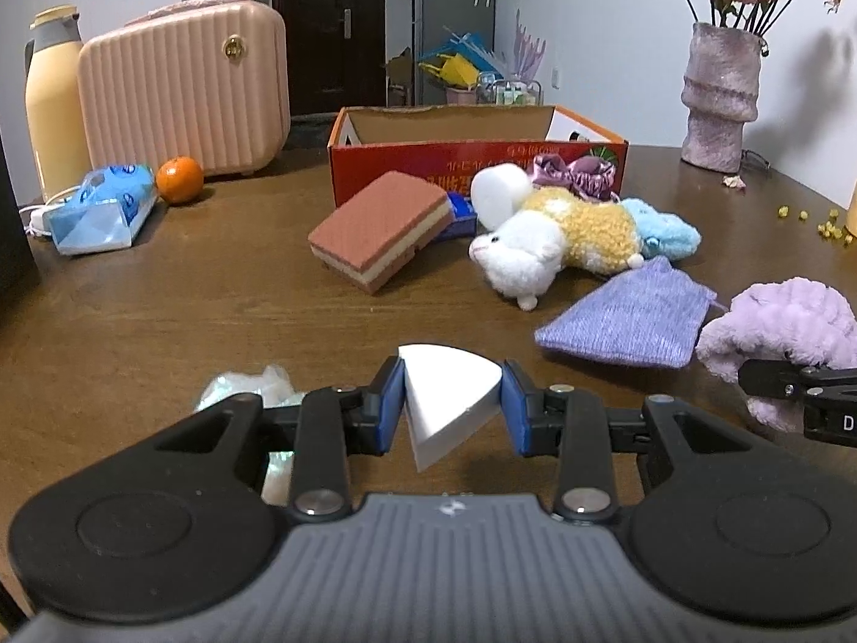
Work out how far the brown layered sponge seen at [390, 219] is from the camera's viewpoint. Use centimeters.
About 34.5 cm from the camera.

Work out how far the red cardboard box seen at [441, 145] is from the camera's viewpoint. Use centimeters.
About 45.0 cm from the camera.

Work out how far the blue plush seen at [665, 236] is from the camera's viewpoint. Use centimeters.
About 36.2 cm from the camera.

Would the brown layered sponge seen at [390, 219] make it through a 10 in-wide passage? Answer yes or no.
Yes

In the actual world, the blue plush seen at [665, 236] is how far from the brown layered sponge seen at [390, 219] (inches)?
Roughly 9.0 in in a straight line.

